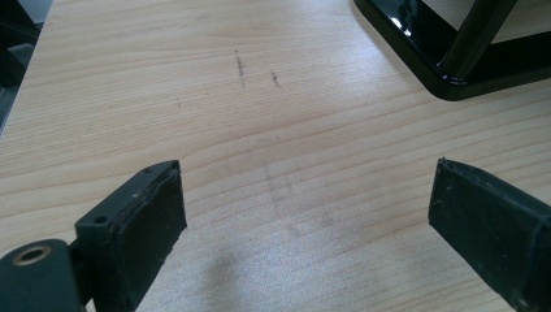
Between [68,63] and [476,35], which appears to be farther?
[68,63]

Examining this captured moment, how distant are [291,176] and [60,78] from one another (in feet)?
0.584

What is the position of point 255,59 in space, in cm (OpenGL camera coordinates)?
(-1.3, 6.8, -19.7)

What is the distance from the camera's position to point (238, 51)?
0.668 feet

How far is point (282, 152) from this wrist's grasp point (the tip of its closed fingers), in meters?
0.038

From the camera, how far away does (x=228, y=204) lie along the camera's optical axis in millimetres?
133

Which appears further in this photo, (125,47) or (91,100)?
(125,47)

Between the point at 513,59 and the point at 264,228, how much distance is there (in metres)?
0.178

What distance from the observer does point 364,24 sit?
0.712ft

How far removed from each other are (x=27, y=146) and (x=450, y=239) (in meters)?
0.210

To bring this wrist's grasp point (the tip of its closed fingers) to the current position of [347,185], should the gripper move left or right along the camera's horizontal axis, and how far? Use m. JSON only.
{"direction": "right", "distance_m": 0.025}

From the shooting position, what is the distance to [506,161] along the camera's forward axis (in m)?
0.140

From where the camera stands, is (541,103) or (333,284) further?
(541,103)

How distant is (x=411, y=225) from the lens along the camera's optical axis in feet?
0.404

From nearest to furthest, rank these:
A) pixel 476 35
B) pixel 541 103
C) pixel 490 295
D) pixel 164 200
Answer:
1. pixel 164 200
2. pixel 490 295
3. pixel 476 35
4. pixel 541 103

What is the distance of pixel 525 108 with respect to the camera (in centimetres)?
16.0

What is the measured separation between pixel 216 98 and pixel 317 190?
88 mm

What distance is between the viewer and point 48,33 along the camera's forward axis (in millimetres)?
228

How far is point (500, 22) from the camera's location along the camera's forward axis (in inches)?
5.32

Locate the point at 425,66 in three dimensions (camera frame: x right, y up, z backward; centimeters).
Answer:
(9.2, 5.4, -17.0)

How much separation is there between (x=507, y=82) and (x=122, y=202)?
206 mm

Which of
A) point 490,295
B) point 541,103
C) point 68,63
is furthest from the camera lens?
point 68,63

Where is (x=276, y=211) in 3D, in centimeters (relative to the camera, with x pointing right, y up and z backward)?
(0.1, -2.6, -13.0)

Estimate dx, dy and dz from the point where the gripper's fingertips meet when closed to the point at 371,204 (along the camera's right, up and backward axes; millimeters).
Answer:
(34, -16, -18)

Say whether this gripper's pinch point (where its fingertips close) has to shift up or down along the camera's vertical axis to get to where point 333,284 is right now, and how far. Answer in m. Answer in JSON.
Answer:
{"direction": "down", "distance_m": 0.044}

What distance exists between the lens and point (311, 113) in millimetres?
165

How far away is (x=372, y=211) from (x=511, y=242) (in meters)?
0.066
